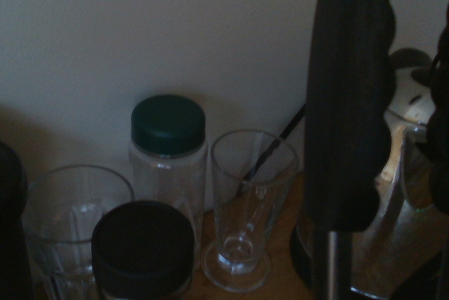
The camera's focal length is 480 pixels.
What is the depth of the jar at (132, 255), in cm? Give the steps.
Real size ~ 6.3 cm
Edge pixels: (92, 255), (192, 255)
Apparent size = 192 - 92 = 100 px
Distance = focal length * real size / apparent size = 480 * 6.3 / 100 = 30.2 cm
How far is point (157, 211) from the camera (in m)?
0.33
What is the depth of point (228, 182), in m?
0.41
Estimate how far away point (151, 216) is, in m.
0.33
